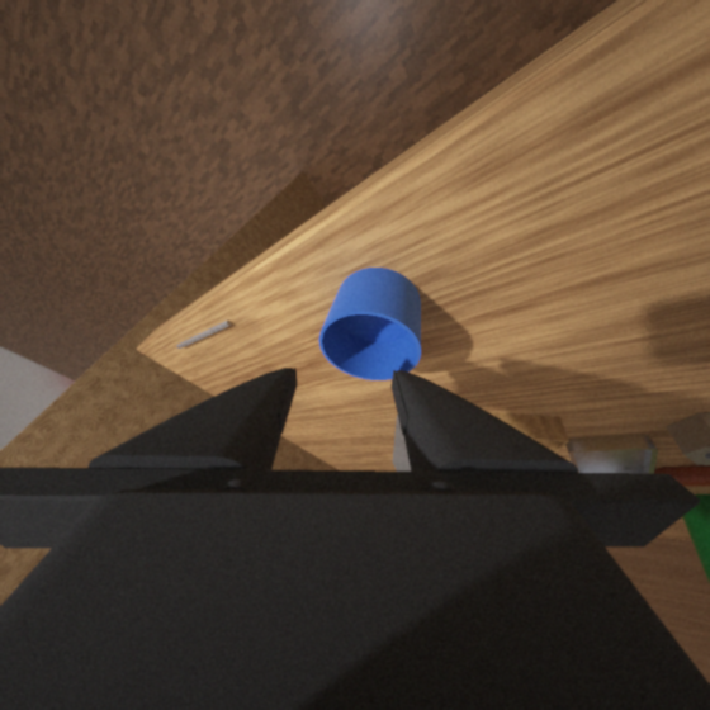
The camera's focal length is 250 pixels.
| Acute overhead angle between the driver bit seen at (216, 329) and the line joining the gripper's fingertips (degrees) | 34 |
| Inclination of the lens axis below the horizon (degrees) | 39 |
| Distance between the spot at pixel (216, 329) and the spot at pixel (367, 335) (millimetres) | 118 |
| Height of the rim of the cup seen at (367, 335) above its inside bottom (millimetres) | 28 |
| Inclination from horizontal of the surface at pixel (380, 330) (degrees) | 0 |
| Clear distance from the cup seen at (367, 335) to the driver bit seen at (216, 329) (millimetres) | 87 |
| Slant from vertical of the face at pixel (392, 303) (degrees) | 1 |
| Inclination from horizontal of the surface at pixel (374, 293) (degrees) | 88 |
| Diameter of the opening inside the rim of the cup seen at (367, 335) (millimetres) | 48 |
